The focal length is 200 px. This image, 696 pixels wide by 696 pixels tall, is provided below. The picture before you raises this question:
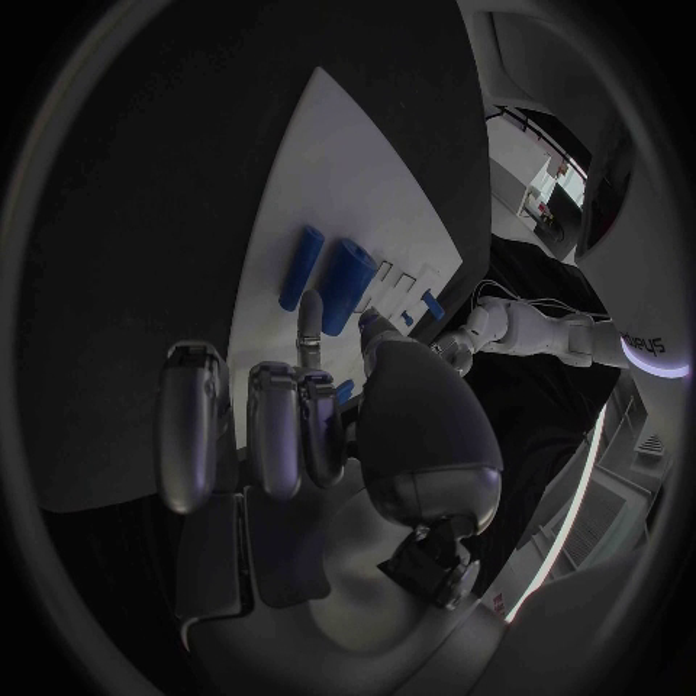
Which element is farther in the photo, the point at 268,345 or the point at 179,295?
the point at 268,345

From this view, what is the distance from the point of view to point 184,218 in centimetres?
7.1

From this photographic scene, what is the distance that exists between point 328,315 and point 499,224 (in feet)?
5.666

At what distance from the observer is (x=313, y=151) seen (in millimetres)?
85

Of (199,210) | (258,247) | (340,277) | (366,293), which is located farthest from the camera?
(366,293)

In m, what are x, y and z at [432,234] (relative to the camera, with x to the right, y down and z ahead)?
(0.110, -0.111, 0.210)

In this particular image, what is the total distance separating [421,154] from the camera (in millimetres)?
122

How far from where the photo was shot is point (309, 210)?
0.109m

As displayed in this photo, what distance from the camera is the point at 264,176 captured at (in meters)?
0.083

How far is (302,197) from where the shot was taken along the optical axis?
10.1 centimetres

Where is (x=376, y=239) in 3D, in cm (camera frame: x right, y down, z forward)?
(2.9, -7.6, 16.2)

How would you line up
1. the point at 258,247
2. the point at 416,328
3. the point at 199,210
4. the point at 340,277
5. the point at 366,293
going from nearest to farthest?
the point at 199,210 < the point at 258,247 < the point at 340,277 < the point at 366,293 < the point at 416,328

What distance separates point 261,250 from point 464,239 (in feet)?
1.081

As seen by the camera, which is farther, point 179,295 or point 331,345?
point 331,345

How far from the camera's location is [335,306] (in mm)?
149

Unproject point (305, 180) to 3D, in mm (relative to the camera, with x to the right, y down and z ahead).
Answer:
(-22, -76, 94)

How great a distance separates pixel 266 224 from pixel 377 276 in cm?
11.4

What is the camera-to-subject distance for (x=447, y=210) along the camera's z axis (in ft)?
0.637

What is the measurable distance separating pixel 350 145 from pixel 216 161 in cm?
7.4

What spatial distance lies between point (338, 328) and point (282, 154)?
0.362ft

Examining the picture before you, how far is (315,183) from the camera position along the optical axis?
0.099 m

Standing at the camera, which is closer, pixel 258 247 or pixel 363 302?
pixel 258 247

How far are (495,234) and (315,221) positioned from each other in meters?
1.644
